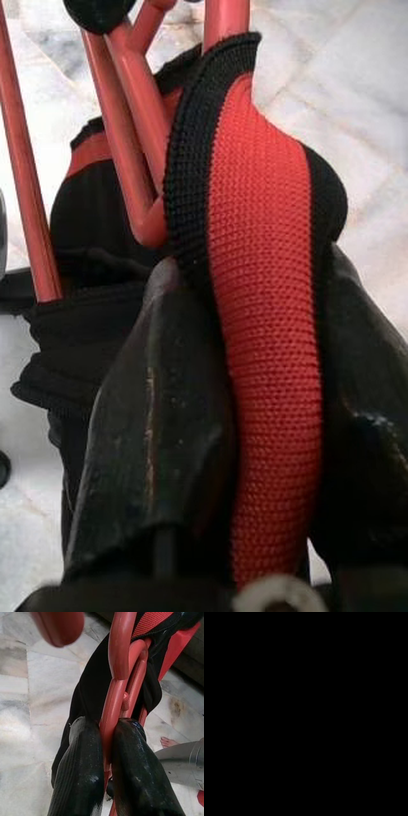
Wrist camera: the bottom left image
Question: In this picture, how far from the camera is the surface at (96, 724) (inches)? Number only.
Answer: 3

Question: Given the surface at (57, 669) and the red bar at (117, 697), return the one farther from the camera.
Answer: surface at (57, 669)

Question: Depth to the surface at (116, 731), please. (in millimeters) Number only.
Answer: 77

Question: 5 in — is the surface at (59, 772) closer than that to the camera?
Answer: yes

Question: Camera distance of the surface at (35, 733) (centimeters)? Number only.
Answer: 83

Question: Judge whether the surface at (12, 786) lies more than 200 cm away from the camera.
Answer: no

